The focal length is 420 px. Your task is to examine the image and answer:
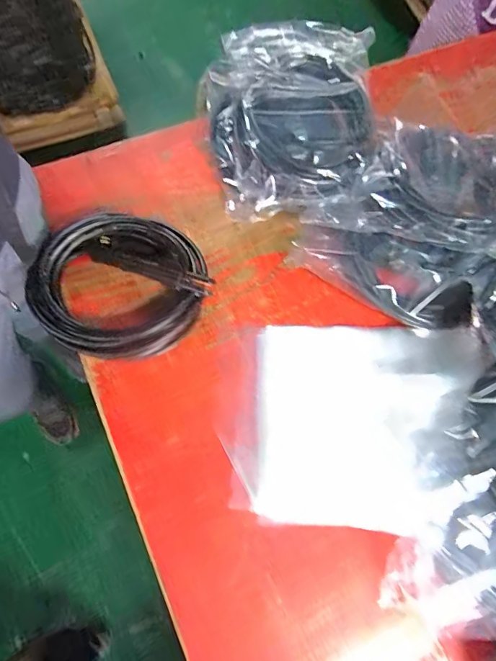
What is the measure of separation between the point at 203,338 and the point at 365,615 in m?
0.444

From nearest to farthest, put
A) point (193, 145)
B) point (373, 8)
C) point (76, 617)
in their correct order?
point (193, 145)
point (76, 617)
point (373, 8)

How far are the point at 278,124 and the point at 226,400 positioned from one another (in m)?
0.441

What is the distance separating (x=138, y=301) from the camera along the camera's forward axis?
0.657m

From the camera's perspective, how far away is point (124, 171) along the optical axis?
72.8 centimetres

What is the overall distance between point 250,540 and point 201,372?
9.61 inches

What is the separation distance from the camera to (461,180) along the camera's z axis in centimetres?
60.9

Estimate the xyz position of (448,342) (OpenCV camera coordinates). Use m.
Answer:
(0.312, 0.019, 0.653)

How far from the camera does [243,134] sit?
2.086ft

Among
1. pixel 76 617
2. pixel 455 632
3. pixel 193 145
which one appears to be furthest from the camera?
pixel 76 617

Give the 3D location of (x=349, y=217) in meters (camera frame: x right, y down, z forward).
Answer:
(0.159, -0.178, 0.655)

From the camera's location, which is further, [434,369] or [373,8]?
[373,8]

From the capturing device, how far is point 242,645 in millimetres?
545

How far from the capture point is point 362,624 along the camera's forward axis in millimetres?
563

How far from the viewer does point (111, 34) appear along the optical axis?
68.72 inches

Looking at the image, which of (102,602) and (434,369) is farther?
(102,602)

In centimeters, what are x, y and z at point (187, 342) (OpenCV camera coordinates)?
(-9.3, 1.8, 64.1)

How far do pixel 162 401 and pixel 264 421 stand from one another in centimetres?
15.5

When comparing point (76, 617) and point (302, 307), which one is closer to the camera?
point (302, 307)

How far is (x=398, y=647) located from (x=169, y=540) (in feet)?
1.104

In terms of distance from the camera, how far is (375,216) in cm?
62.1

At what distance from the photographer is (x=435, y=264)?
65.8cm

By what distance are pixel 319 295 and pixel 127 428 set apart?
0.361 m
